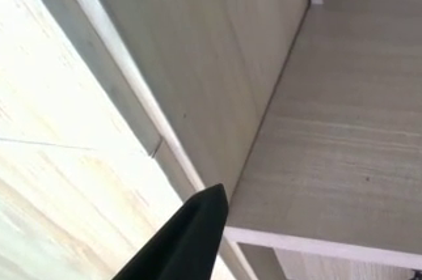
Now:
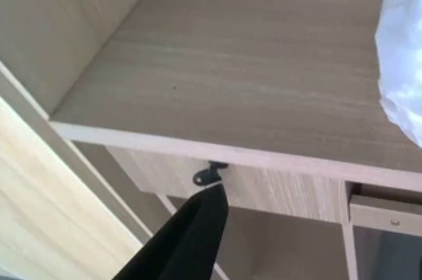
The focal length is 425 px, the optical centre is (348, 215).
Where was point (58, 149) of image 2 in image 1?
[222, 252]
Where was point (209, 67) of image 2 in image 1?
[400, 151]
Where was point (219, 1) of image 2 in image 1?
[382, 62]
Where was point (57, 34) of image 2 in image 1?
[233, 121]
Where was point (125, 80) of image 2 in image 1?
[302, 169]
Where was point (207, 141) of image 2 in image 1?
out of view
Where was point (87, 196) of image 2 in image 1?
out of view
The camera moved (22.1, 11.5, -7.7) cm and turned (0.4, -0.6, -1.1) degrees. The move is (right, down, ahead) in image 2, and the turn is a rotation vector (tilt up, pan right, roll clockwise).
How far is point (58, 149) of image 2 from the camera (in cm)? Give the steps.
In image 1: (222, 252)
Lens distortion: small
Corrected for the turn = (222, 252) rotated by (-0.4, 0.6, 1.1) degrees = (226, 252)
Disparity in x = 226 - 58 = 168 px
Pixels from centre = 226 - 348 = -122 px
Depth = (focal length * move right - pixels from centre * move ahead) / disparity = (425 * 22.1 - (-122) * (-7.7)) / 168 = (9392.5 - 939.4) / 168 = 8453.1 / 168 = 50.3 cm
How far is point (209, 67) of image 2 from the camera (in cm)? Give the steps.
In image 1: (400, 151)
Lens distortion: small
Corrected for the turn = (400, 151) rotated by (-0.4, 0.6, 1.1) degrees = (406, 155)
Disparity in x = 406 - 209 = 197 px
Pixels from centre = 406 - 348 = 58 px
Depth = (focal length * move right - pixels from centre * move ahead) / disparity = (425 * 22.1 - 58 * (-7.7)) / 197 = (9392.5 - (-446.6)) / 197 = 9839.1 / 197 = 49.9 cm
